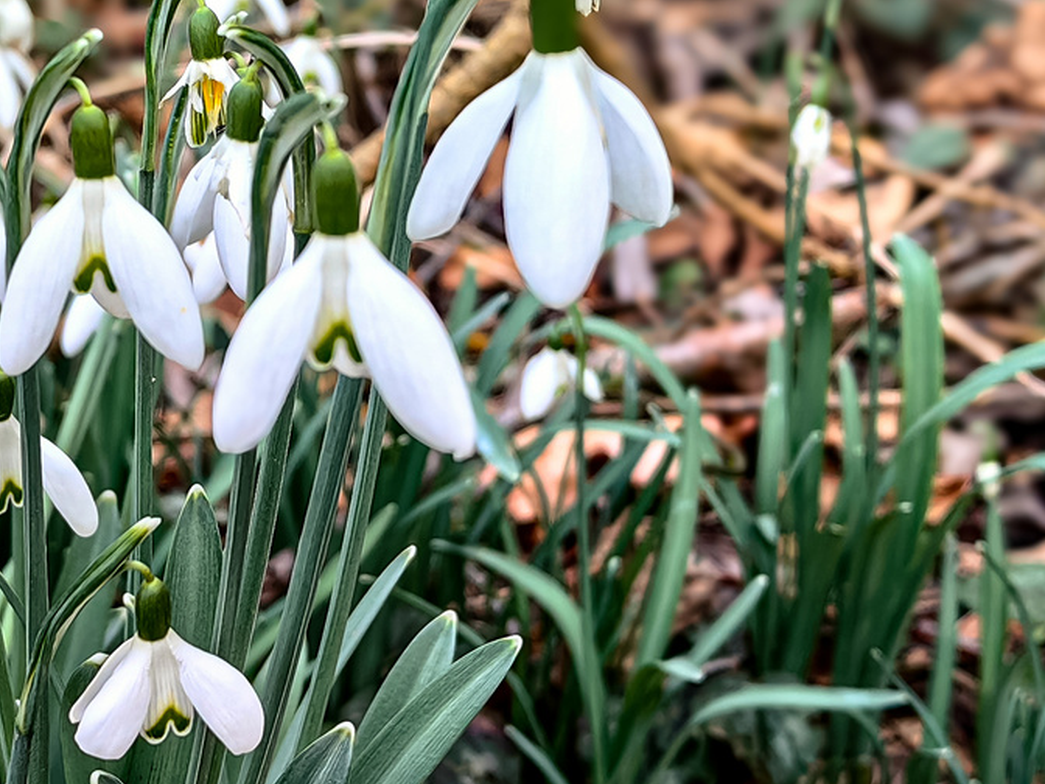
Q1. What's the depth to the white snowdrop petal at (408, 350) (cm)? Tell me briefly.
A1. 20.0 cm.

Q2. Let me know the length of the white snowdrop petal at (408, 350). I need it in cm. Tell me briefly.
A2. My estimate is 2.2 cm.

